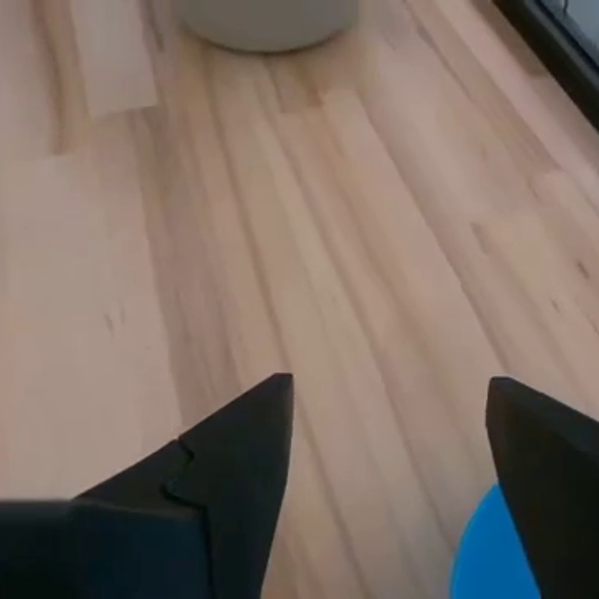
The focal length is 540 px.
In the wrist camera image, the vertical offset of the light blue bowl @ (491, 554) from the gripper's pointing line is 9.8 centimetres down.
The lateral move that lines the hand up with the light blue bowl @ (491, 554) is 4.0 centimetres to the right.
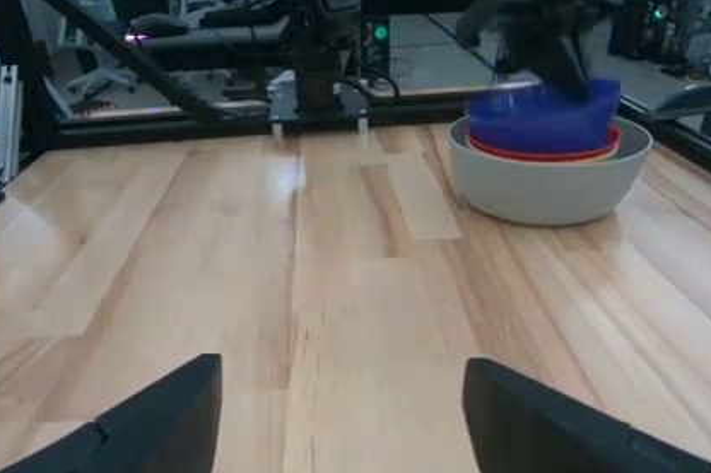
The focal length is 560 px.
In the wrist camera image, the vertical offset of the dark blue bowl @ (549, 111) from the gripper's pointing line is 2.9 centimetres up.
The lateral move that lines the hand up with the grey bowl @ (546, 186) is 17.5 centimetres to the right.
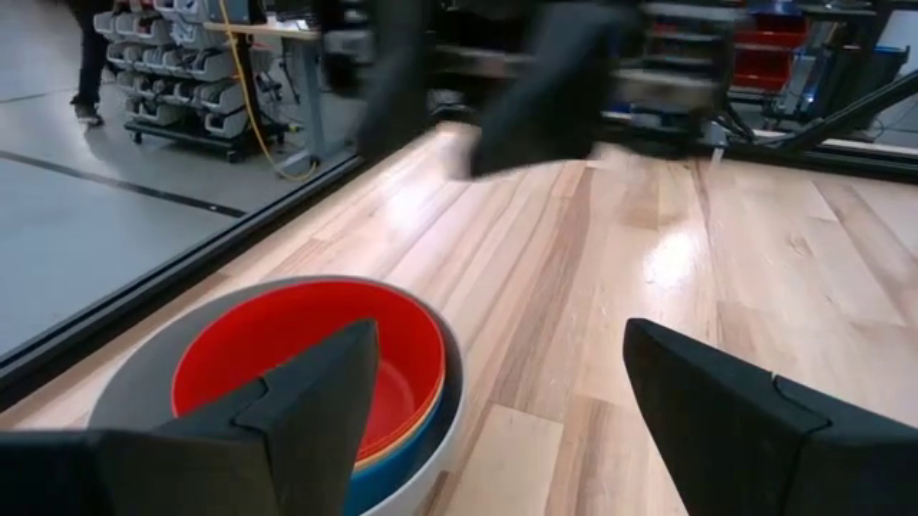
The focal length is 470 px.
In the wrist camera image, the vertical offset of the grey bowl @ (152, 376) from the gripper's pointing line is 6.6 centimetres down.
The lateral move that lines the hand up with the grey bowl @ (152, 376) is 15.2 centimetres to the left.
